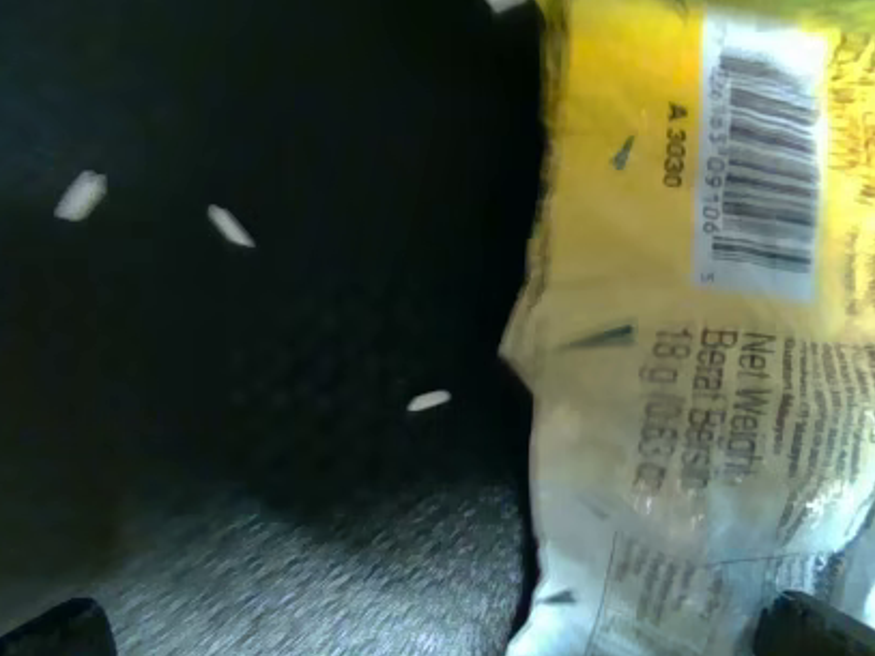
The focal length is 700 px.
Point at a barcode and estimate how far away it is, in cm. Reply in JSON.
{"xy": [768, 224], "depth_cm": 8.8}
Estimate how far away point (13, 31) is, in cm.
9.7
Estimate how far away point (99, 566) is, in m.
0.11
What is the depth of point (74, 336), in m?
0.10
